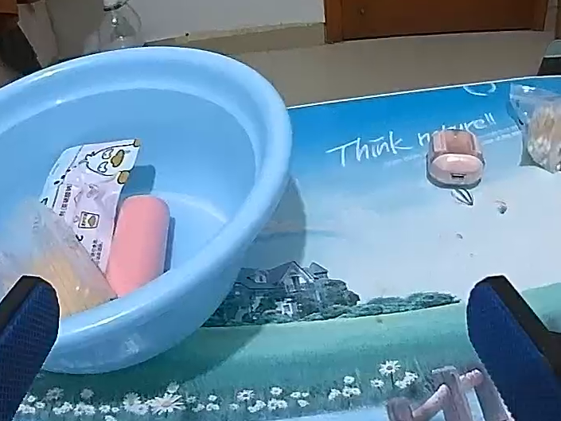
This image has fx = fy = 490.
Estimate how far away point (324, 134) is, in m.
0.41
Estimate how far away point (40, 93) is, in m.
0.36
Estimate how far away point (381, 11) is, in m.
1.70
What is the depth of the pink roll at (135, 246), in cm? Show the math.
True size ≈ 3.5 cm
Opposite edges: (111, 242), (166, 251)
Size in the image = √((166 - 111)² + (251 - 242)²) = 56 px
Depth = focal length · true size / size in the image = 490 · 3.5 / 56 = 30.6 cm
